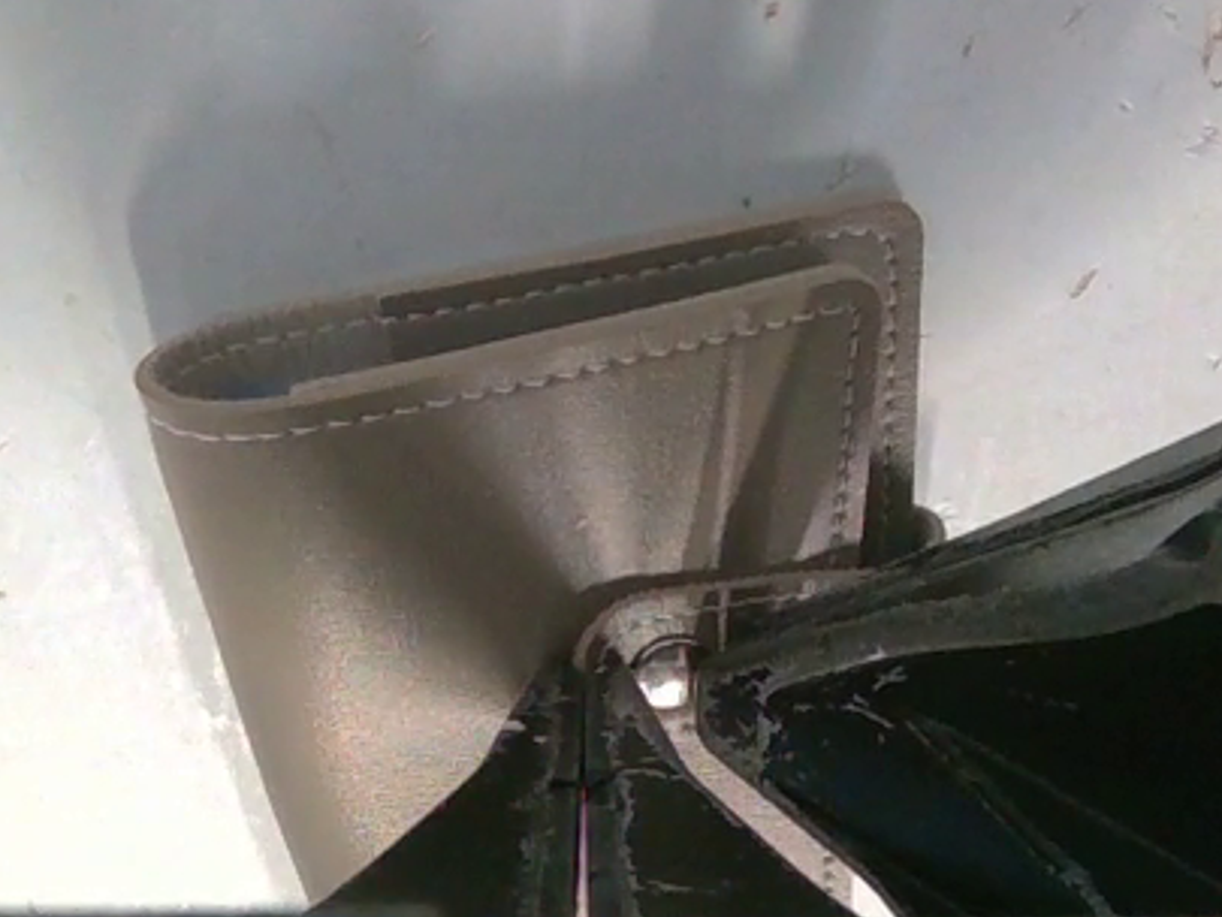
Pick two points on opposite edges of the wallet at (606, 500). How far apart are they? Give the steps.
Physical size ≈ 7.9 cm
Endpoints: (214, 627), (912, 402)
Apparent size = sqrt((912 - 214)^2 + (627 - 402)^2) = 733 px
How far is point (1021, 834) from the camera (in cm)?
11.1
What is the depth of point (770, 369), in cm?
13.4
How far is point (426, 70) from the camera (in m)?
0.11
